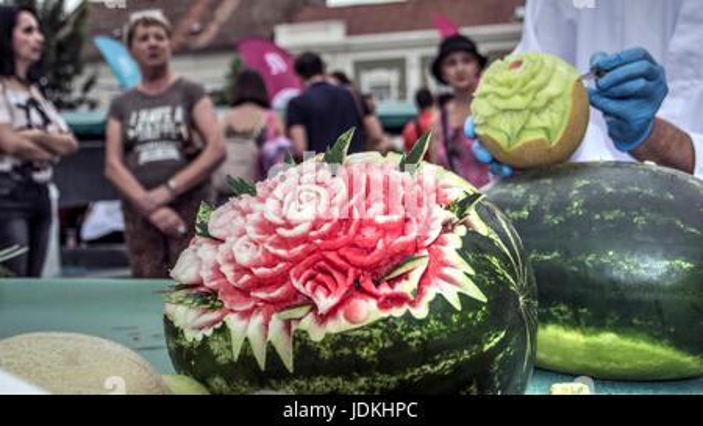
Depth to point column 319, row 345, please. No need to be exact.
4 ft
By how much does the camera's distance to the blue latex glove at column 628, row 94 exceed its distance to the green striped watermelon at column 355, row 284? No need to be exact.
1 ft
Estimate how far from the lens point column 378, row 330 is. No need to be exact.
4 ft
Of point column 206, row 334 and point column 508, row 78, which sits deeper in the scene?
point column 508, row 78
